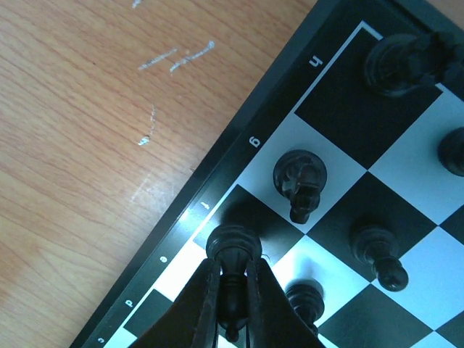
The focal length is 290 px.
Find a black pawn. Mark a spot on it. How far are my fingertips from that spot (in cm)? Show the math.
Where the fingertips would meet: at (235, 274), depth ≈ 9.5 cm
Black pawn: at (373, 243), depth ≈ 9.3 cm
Ahead = object depth − fingertip depth = 9.3 − 9.5 = -0.2 cm
Right of the fingertips ≈ 4.5 cm
Down from the fingertips ≈ -1.1 cm
Total distance = √(ahead² + right² + down²) = √((-0.2)² + 4.5² + (-1.1)²) = 4.6 cm
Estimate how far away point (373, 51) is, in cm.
8.2
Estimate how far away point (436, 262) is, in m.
0.10
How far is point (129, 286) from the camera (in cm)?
12.7
